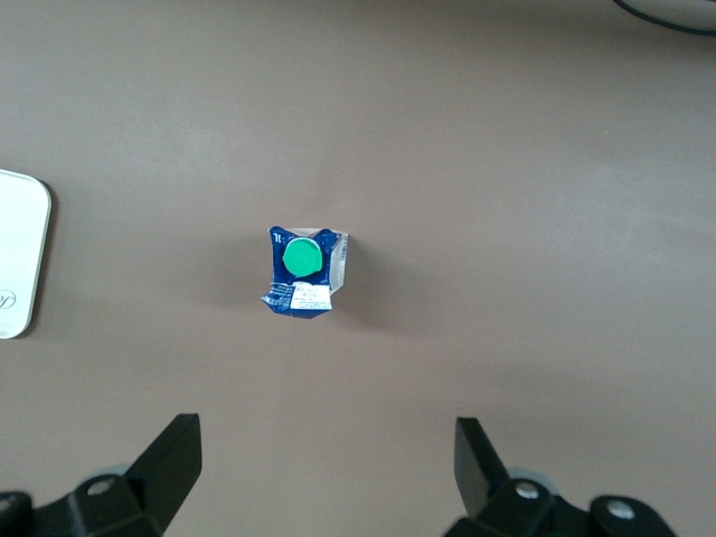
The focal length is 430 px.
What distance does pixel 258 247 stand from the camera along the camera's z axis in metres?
0.572

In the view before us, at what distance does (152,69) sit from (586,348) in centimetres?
67.9

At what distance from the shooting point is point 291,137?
0.559m

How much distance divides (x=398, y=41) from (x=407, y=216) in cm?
22.1

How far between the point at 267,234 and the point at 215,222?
0.234 ft

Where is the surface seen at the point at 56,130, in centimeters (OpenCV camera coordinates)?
(-40.0, -18.4, 56.3)

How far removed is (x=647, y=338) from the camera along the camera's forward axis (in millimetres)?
575

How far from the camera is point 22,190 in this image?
56.3cm

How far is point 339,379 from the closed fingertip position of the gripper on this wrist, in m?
0.432

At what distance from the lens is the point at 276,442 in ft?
1.954

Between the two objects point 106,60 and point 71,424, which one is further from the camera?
point 71,424

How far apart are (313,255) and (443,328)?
0.881 ft

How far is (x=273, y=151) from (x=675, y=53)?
52.6cm

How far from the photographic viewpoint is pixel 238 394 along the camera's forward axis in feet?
1.937

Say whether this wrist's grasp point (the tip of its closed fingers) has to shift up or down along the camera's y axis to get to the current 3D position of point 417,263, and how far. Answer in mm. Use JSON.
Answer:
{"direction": "up", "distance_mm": 69}

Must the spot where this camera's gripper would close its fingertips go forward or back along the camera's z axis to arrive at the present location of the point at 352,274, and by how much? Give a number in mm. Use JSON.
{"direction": "forward", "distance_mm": 410}

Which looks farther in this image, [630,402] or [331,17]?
[630,402]

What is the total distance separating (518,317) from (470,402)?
0.132 m

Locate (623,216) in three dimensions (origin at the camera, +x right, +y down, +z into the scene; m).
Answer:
(0.344, -0.070, 0.562)

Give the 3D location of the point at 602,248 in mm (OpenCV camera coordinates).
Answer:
(318, -28, 566)

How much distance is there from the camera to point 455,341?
1.902 feet

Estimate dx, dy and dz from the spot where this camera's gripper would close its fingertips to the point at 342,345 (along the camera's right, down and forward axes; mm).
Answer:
(-13, 41, 419)

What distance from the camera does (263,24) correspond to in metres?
0.547

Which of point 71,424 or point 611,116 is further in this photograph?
point 71,424

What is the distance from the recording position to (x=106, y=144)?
1.849 ft
